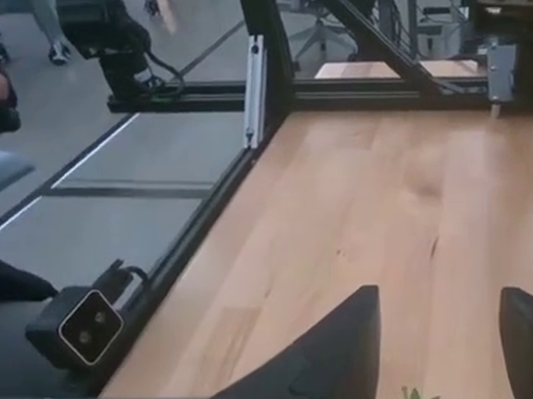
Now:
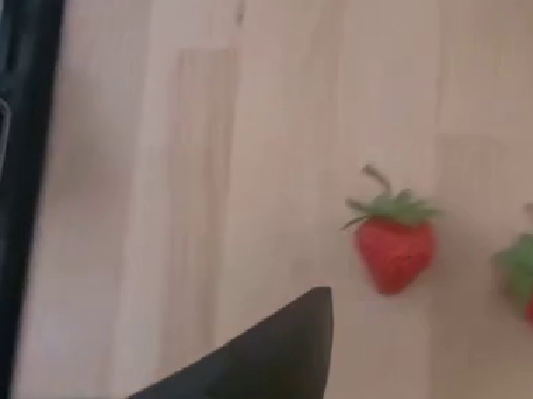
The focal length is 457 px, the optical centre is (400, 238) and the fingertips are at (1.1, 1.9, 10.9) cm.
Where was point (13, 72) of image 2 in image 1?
[132, 309]
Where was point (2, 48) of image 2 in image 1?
[132, 298]
